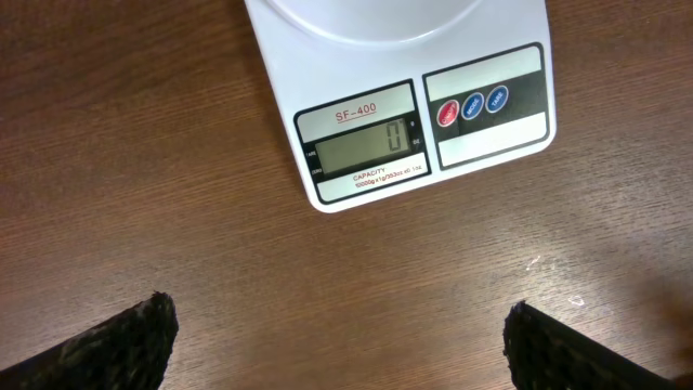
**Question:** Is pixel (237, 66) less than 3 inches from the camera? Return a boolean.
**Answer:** false

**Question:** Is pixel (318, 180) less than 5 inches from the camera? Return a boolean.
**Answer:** false

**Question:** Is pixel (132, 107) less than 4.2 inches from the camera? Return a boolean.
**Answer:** false

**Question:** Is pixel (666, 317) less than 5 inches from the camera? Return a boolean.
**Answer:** false

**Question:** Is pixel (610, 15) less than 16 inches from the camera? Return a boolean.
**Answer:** true

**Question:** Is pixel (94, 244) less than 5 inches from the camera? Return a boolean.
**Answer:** false

